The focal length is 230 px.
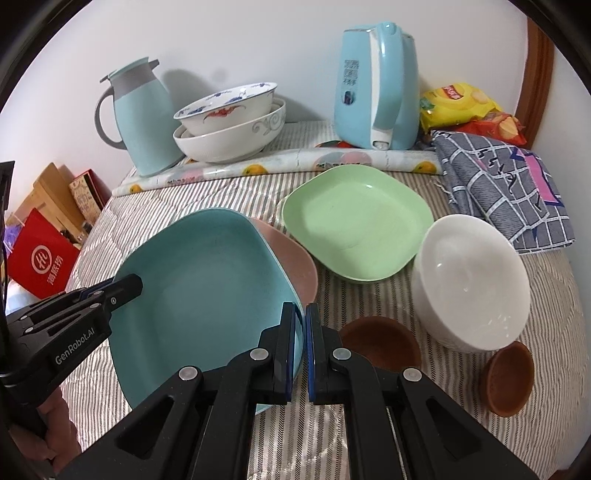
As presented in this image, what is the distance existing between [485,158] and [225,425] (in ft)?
1.22

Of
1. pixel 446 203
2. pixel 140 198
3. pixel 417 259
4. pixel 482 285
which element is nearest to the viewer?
pixel 417 259

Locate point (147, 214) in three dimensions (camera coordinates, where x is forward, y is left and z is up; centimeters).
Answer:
(30.4, 24.7, 6.0)

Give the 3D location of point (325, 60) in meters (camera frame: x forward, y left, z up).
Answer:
(0.310, -0.046, 0.357)

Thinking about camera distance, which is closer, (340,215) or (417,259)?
(417,259)

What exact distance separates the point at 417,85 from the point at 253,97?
9.56 inches

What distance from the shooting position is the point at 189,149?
280 mm

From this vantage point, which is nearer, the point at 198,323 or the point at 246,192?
the point at 198,323

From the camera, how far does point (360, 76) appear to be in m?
0.23

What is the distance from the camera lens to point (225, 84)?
34.8cm

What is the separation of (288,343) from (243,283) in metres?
0.09

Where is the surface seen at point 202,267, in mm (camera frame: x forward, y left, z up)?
(167, 77, -12)

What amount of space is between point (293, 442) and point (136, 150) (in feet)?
1.62

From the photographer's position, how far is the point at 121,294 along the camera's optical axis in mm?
125

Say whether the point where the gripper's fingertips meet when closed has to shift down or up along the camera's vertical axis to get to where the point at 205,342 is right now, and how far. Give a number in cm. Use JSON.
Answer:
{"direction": "down", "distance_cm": 3.3}

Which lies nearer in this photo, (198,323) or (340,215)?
(198,323)

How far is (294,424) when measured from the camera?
0.14 meters

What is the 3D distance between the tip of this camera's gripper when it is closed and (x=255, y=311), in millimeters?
41

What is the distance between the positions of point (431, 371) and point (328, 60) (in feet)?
1.60

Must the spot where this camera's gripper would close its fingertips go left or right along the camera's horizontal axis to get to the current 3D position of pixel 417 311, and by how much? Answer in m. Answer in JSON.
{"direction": "right", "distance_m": 0.089}

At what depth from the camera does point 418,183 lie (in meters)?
0.28

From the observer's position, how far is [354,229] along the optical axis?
24.3 centimetres

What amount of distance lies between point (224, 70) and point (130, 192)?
30.3 centimetres

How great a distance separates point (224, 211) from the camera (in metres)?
0.16

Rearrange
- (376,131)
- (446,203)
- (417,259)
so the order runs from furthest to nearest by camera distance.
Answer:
(376,131)
(446,203)
(417,259)

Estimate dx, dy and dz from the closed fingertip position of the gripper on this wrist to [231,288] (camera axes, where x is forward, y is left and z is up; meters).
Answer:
(0.033, 0.053, 0.009)

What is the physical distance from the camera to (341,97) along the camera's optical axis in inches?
11.06
